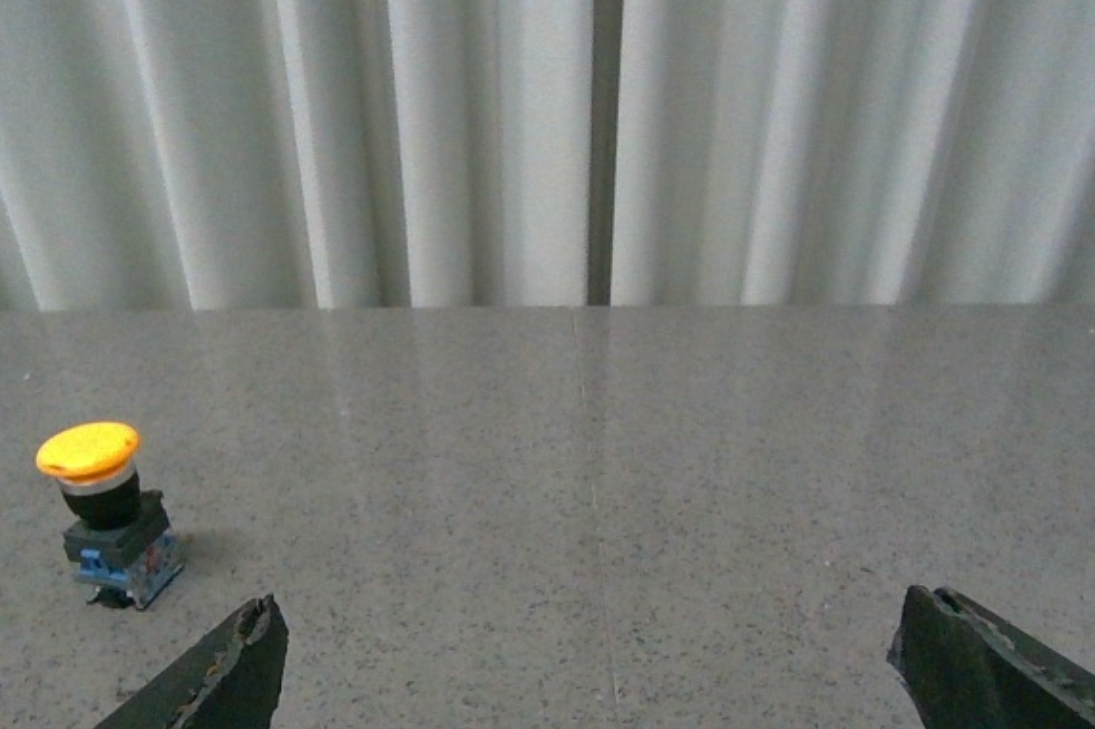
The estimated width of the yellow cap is 0.037 meters.
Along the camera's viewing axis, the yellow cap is 0.309 meters out.
